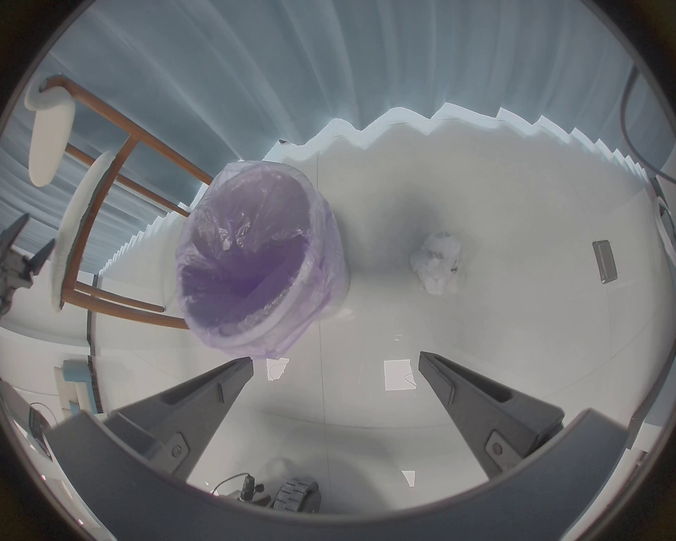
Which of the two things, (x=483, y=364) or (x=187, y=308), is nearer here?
(x=187, y=308)

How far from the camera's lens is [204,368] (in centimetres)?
45.6

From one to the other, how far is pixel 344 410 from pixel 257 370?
233mm

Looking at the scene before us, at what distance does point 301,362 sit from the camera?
376 mm

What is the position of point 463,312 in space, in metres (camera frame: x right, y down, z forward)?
(0.248, 0.083, 0.310)

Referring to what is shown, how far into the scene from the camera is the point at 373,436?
29.0cm

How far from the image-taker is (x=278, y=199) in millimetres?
196

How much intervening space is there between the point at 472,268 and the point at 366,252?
230mm

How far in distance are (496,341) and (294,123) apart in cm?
72.9

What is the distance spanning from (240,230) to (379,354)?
32.5 centimetres

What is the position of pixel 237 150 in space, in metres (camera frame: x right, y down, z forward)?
(-0.324, -0.388, 0.479)

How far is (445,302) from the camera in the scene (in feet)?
1.068

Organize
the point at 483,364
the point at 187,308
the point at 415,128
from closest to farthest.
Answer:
the point at 187,308
the point at 483,364
the point at 415,128

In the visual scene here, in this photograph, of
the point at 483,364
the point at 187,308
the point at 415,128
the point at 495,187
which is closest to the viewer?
the point at 187,308

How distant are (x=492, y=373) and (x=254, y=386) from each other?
0.542 metres

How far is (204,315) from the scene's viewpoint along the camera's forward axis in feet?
0.634

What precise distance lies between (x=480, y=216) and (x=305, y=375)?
1.751 feet

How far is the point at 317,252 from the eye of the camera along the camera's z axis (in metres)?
0.154

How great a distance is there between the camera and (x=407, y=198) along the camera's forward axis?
0.404 metres

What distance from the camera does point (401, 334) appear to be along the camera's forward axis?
336mm

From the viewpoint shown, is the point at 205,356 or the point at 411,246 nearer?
the point at 411,246

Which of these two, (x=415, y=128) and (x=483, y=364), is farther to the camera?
(x=415, y=128)

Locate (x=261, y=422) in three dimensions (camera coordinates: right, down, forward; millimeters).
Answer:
(-195, 390, 362)
